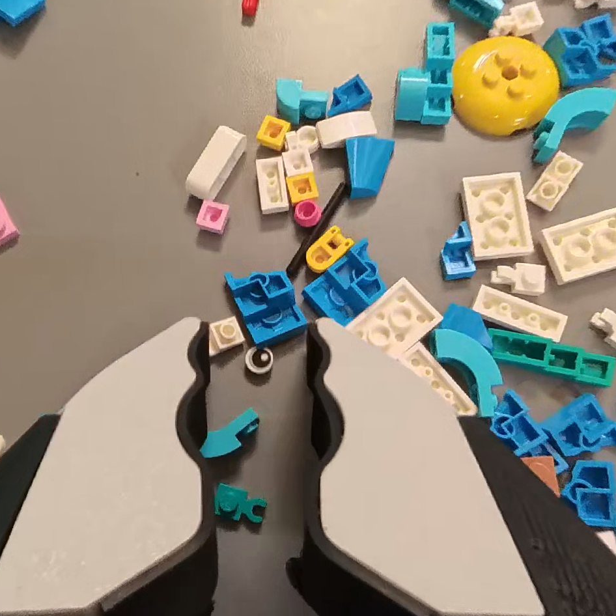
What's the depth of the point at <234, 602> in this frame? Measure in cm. About 13.1 centimeters from the camera.
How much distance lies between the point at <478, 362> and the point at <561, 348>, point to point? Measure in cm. Close to 2.3 centimeters.
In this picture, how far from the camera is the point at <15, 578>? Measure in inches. Approximately 2.4 inches.
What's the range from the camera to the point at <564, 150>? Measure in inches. Roughly 6.6 inches from the viewpoint.
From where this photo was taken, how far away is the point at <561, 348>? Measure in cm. 14.6 centimeters from the camera.
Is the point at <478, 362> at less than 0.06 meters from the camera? no
